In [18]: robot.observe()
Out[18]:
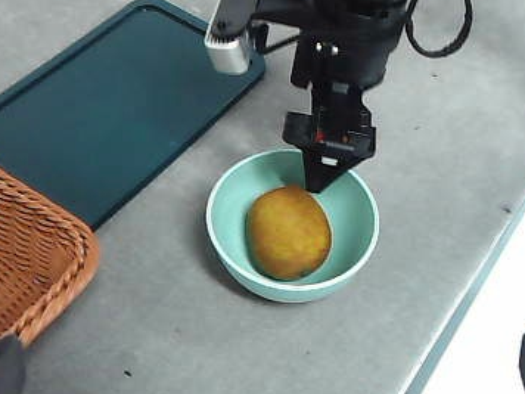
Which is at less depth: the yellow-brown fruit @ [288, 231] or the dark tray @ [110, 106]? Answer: The yellow-brown fruit.
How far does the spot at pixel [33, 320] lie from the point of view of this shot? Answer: 40 cm.
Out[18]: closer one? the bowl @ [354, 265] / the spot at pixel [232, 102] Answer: The bowl @ [354, 265].
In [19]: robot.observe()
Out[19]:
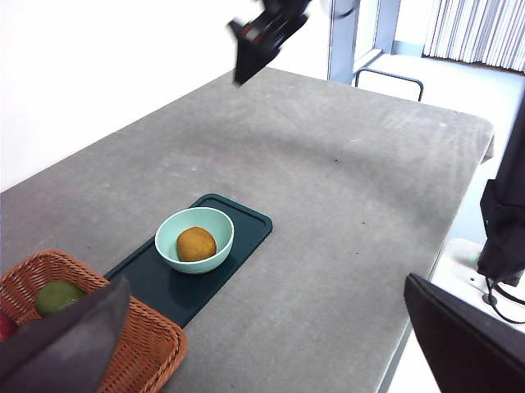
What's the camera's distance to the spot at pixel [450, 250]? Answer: 61 cm.
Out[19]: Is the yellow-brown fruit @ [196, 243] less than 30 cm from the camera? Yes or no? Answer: No.
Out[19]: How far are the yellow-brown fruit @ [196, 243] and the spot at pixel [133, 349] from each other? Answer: 16 cm.
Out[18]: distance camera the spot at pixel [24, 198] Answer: 46 cm.
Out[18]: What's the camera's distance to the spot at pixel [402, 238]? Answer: 52 cm.
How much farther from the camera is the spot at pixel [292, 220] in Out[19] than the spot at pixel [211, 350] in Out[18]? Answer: 21 cm.
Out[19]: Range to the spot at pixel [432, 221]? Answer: 66 cm.
